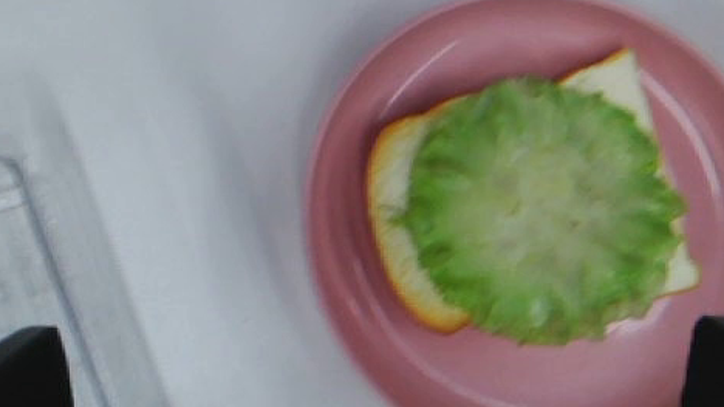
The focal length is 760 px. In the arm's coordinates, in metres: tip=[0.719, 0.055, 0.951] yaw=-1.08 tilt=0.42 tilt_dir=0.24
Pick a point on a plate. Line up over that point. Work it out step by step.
Plate: pixel (577, 406)
Spot straight below the gripper: (313, 272)
Gap right in the image: about 0.118 m
Gap up in the image: about -0.059 m
Image right, in the arm's axes = (cos(yaw), sin(yaw)) = (cos(-1.08), sin(-1.08)) = (0.471, -0.882)
Image up, in the arm's axes = (-sin(yaw), cos(yaw)) = (0.882, 0.471)
Move = gap right * image right + gap up * image up = 0.118 * (0.471, -0.882) + (-0.059) * (0.882, 0.471) = (0.004, -0.132) m
Target = tip + move = (0.719, 0.055) + (0.004, -0.132) = (0.723, -0.077) m
Length of the move = sqrt(0.004^2 + (-0.132)^2) = 0.132 m
Lined up already (within 0.02 m)? 0.132 >= 0.02, so no
